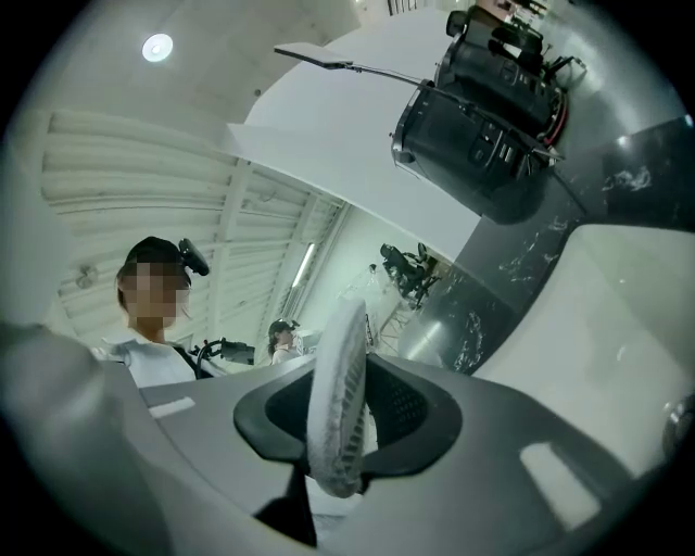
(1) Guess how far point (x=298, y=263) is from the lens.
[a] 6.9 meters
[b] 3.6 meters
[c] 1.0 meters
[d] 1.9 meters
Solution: [b]
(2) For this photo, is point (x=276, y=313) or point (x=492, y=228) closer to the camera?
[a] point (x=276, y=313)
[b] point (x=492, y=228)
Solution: [b]
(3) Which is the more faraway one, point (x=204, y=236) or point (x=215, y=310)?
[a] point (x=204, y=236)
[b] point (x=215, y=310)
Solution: [b]
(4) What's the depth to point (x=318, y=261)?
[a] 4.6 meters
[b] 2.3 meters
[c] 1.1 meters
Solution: [a]
